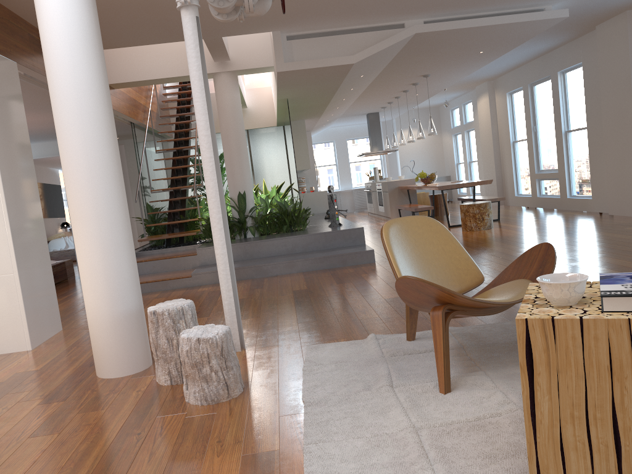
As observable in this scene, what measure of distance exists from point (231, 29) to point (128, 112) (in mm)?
2864

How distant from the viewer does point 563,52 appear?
8.92 metres

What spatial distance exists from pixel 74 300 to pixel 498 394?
526 centimetres

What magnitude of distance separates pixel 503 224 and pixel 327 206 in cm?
380

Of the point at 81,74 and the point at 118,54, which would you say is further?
the point at 118,54

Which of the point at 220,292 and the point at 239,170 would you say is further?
the point at 239,170

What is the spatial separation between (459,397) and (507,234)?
5.32m

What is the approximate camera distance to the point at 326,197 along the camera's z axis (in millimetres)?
11126

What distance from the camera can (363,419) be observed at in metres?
2.24

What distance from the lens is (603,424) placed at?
156cm

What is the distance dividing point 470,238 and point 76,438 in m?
5.89

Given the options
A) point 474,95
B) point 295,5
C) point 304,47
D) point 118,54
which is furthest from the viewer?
point 474,95

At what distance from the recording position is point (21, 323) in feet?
13.5

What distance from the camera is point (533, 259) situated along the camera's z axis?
2829mm

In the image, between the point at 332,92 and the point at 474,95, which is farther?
the point at 474,95

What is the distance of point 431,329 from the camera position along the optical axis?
340cm

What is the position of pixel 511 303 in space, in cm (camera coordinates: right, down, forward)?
(87, 30, 245)

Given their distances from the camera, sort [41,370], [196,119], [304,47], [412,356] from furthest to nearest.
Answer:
[304,47] > [41,370] > [196,119] > [412,356]

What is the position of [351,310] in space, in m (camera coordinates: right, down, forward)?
(0.27, 0.56, 4.16)

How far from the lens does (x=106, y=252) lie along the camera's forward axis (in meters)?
3.15

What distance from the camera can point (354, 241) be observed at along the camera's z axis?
270 inches

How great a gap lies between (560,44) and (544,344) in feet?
28.3

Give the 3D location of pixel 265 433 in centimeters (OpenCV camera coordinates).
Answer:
(-21, 80, 224)
